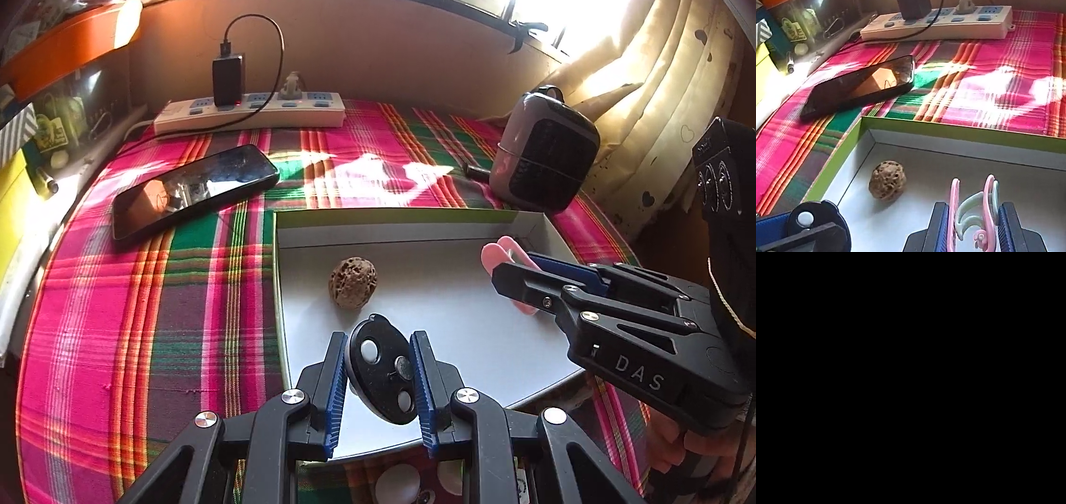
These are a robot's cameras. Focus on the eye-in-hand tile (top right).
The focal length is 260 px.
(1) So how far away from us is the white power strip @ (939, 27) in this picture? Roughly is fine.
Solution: 0.37m.
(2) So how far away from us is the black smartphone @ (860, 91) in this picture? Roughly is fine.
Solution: 0.32m.
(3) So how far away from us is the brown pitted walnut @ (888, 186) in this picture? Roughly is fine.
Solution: 0.19m.
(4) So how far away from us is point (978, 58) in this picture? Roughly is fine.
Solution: 0.31m.
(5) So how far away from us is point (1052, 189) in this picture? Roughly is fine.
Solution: 0.16m.
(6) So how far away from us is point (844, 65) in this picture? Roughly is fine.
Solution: 0.42m.
